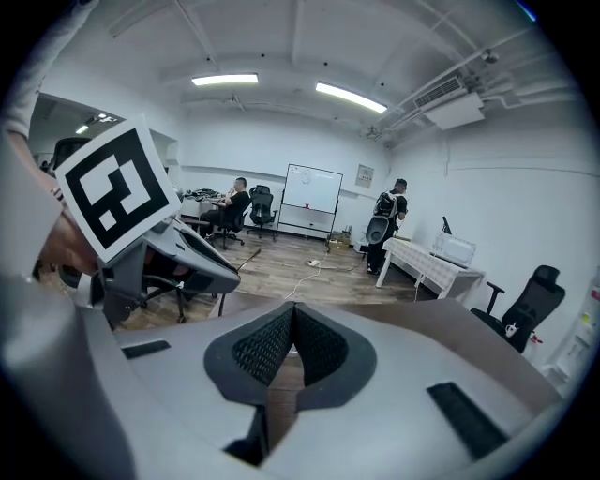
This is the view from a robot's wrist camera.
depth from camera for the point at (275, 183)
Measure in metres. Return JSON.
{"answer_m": 3.38}
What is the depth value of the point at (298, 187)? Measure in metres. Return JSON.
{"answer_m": 2.99}
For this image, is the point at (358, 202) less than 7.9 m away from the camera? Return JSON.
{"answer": true}
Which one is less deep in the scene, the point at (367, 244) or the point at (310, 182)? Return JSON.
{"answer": "point at (310, 182)"}
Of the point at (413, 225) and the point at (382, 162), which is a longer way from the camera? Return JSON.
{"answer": "point at (382, 162)"}
